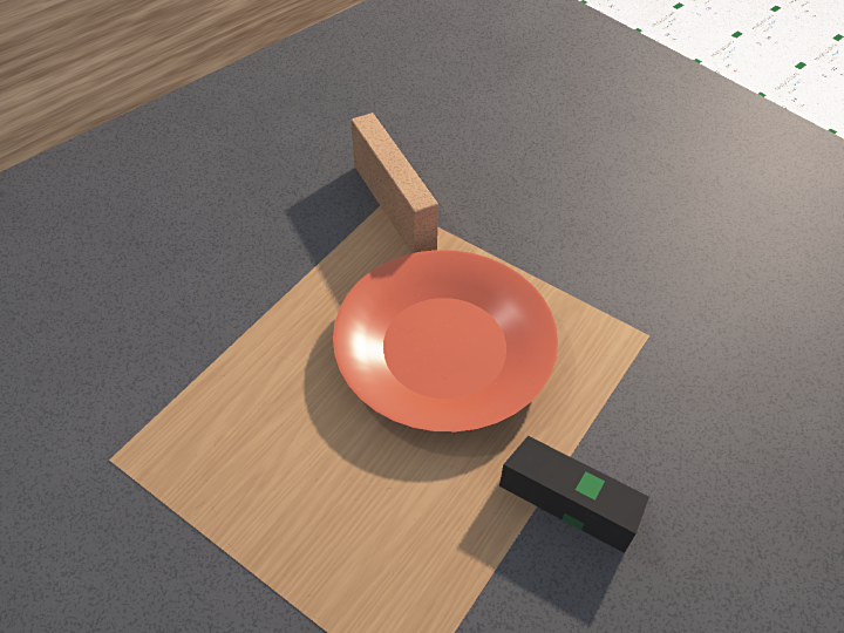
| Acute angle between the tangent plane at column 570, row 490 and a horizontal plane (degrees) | 35 |
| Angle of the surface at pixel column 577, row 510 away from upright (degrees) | 1 |
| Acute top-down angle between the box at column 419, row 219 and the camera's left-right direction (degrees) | 64 |
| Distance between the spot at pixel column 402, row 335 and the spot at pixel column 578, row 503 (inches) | 7.4 |
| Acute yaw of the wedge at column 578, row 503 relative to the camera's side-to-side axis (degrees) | 31 |
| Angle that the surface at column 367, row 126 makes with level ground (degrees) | 0 |
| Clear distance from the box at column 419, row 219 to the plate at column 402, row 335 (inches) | 0.5 |
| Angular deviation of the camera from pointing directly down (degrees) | 38 |
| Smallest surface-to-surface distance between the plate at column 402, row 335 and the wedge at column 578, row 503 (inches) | 0.8 |
